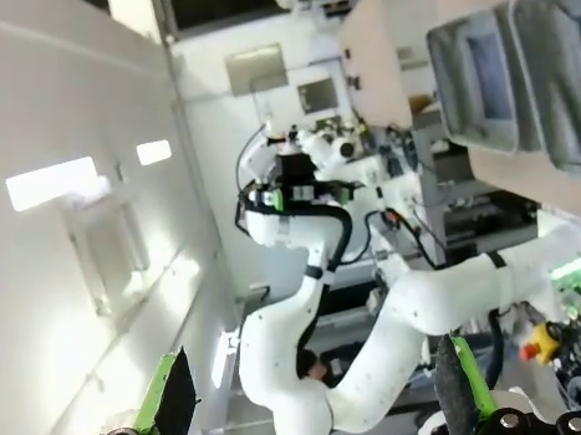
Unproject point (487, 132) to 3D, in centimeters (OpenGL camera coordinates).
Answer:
(37.5, 16.5, -80.7)

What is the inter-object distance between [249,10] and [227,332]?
4246 millimetres

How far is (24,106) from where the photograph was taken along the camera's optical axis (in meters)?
2.34

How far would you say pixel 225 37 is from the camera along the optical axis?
19.344 feet

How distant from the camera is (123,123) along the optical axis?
389.4 cm

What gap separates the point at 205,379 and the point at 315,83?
4.04m

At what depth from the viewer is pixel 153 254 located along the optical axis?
3.80 metres

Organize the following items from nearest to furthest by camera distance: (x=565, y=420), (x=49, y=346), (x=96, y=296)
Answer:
(x=565, y=420) < (x=49, y=346) < (x=96, y=296)

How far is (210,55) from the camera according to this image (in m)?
5.94

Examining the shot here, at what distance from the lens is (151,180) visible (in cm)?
424.6

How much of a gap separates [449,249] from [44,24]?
117.43 inches

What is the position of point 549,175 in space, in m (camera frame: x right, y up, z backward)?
(0.409, 0.069, -0.641)

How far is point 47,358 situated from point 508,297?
207.6 centimetres

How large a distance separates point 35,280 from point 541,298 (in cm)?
222.2

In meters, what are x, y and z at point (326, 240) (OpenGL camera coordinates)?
(0.068, -0.043, -0.852)

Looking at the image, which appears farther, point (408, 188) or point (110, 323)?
point (110, 323)

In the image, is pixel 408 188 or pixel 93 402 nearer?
pixel 408 188

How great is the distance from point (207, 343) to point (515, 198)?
11.067 feet

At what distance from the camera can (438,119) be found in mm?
1786

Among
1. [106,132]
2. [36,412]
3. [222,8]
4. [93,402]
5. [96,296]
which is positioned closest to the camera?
[36,412]

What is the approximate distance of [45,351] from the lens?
1.97 m

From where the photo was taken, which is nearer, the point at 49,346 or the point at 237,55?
the point at 49,346

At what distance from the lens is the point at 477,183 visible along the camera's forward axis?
184.1 centimetres
